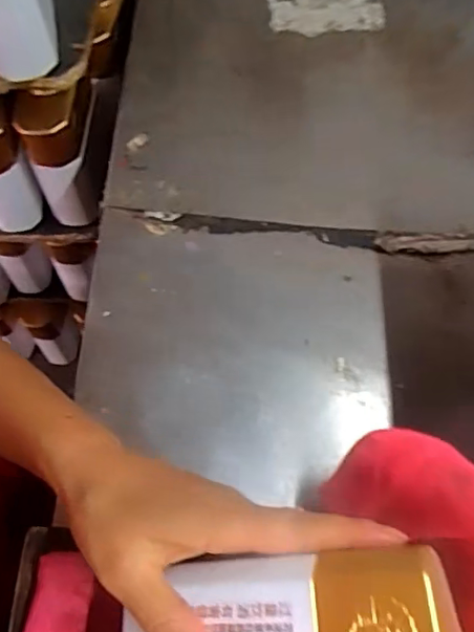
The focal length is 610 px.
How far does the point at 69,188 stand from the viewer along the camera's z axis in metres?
0.649

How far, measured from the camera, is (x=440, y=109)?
52.2 cm

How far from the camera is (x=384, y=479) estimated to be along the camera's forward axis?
310 mm

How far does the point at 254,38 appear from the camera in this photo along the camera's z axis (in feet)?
1.954

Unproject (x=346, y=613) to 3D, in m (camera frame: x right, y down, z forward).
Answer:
(0.041, 0.112, 0.224)

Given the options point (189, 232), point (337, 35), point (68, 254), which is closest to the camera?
point (189, 232)

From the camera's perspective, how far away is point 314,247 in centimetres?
48.1

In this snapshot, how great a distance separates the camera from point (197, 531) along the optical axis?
0.837 feet

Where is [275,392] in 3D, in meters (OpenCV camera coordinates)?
(0.026, 0.052, 0.411)

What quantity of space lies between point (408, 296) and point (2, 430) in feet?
1.048

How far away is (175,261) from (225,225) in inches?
2.06

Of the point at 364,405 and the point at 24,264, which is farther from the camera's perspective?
the point at 24,264

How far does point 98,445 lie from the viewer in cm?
29.8

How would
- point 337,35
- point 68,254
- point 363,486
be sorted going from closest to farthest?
point 363,486 → point 337,35 → point 68,254

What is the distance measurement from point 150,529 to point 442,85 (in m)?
0.449

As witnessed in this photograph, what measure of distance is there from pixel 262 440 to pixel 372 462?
0.092m

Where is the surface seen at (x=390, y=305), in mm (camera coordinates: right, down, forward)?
(121, -7, 494)

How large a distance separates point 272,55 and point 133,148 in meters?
0.169

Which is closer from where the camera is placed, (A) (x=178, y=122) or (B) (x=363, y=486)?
(B) (x=363, y=486)

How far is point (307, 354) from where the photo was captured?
0.427m

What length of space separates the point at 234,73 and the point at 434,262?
10.08 inches

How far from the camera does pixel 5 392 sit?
0.326 meters

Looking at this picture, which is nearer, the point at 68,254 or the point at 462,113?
the point at 462,113
